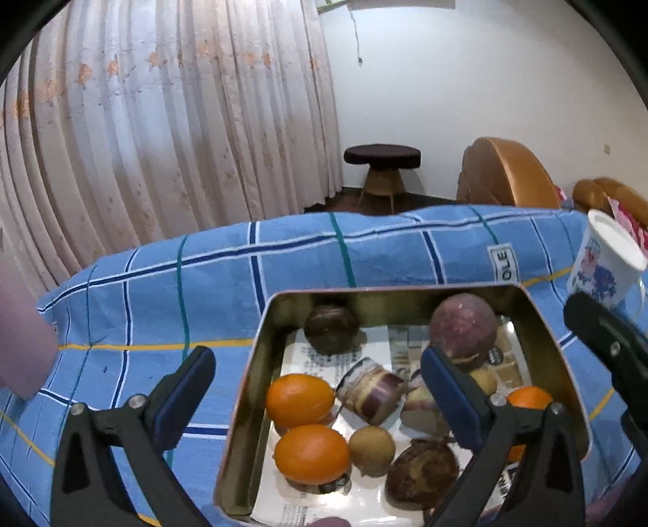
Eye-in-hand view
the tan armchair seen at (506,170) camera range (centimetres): 77.5
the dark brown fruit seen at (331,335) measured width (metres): 0.039
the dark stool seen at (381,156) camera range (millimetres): 1574
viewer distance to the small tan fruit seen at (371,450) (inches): 4.1
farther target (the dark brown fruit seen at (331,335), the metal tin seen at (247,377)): dark brown fruit
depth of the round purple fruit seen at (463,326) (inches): 5.3
